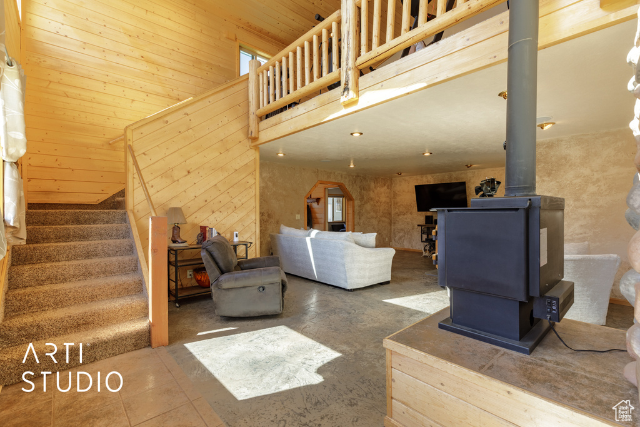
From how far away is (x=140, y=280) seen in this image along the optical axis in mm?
3152

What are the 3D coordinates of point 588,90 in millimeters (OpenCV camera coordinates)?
(2454, -1126, 2684)

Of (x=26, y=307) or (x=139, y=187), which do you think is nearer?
(x=26, y=307)

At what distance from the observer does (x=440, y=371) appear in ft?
4.35

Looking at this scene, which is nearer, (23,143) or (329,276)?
(23,143)

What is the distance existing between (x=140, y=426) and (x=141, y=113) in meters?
4.67

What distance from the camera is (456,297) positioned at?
5.28 feet

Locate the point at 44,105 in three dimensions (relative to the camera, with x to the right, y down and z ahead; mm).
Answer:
(-3827, -1491, 4070)

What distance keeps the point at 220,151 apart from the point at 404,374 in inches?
159

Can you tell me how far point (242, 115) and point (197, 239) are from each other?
6.91 ft

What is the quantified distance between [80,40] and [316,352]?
5.37 meters

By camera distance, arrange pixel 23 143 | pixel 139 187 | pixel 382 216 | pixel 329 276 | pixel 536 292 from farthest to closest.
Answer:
pixel 382 216 > pixel 329 276 > pixel 139 187 > pixel 23 143 > pixel 536 292

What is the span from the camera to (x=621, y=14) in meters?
1.69

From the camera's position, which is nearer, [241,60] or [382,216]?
[241,60]

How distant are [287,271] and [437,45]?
4.40 meters

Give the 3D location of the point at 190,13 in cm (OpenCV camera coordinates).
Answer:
(-233, -361, 530)

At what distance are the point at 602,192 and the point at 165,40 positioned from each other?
710cm

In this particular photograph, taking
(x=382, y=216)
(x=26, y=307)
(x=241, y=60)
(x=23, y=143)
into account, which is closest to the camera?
(x=23, y=143)

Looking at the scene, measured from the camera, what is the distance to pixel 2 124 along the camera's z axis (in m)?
2.02

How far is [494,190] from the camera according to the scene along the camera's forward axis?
3143 mm

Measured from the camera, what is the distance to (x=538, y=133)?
164 inches

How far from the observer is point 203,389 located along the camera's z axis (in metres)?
2.04

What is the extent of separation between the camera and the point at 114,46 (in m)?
4.55
